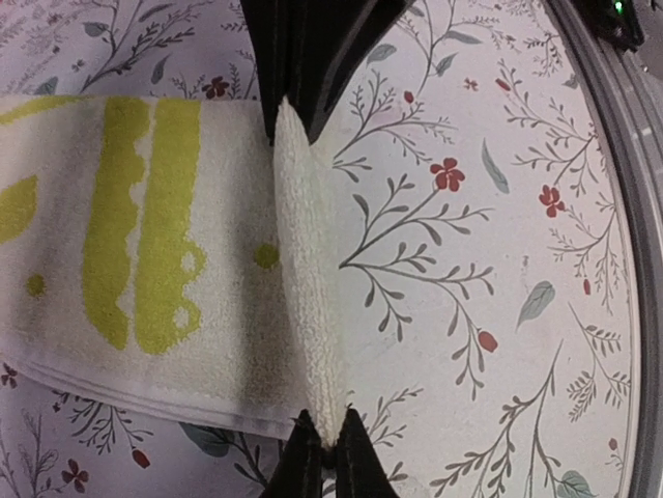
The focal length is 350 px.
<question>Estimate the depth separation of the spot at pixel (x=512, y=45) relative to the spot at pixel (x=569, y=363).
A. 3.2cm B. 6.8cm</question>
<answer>B</answer>
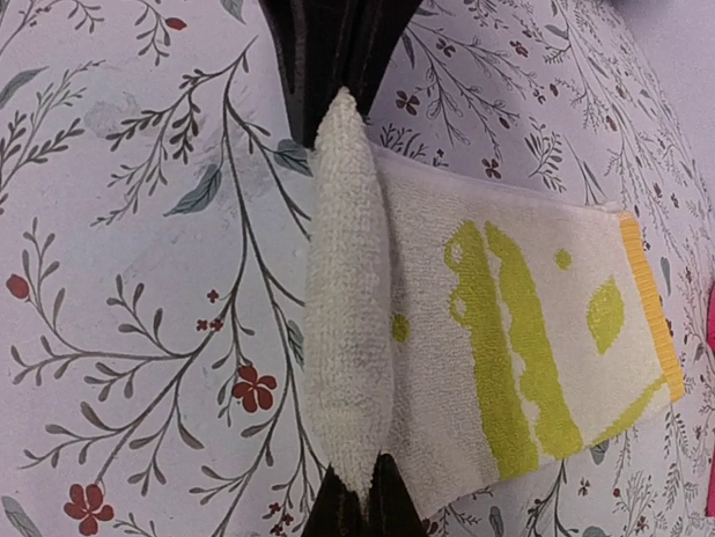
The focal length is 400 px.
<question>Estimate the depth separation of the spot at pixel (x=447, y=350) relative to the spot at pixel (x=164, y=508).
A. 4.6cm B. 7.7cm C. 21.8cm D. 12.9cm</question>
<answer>A</answer>
